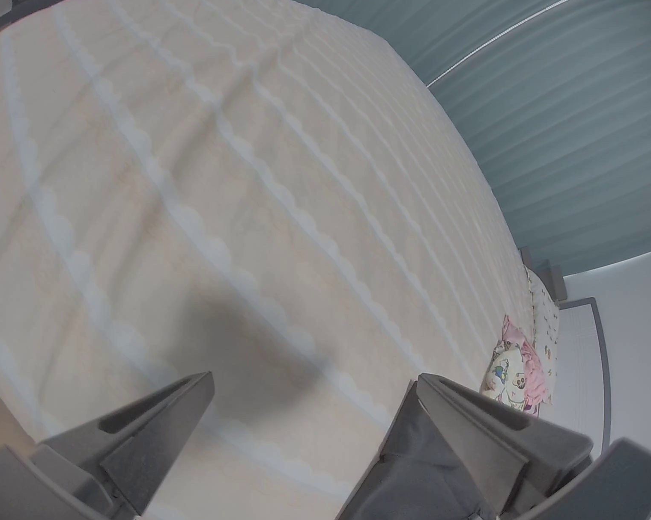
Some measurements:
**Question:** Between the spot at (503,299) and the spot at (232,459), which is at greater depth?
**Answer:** the spot at (503,299)

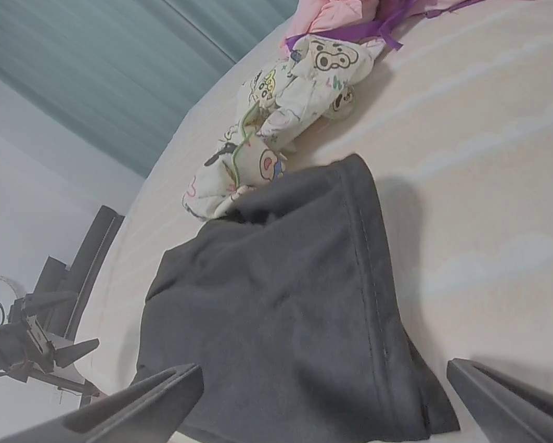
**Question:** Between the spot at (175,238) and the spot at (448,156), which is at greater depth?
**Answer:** the spot at (175,238)

